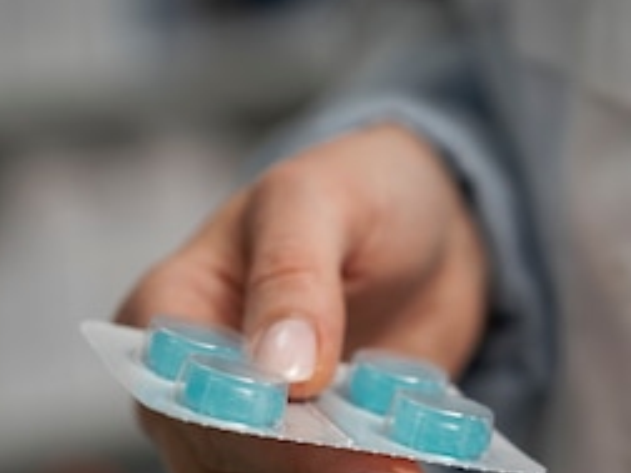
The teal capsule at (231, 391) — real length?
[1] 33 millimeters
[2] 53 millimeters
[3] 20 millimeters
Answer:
3
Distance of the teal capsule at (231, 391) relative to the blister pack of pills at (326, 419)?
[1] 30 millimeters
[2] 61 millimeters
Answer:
1
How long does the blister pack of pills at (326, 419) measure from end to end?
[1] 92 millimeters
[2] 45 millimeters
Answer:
1
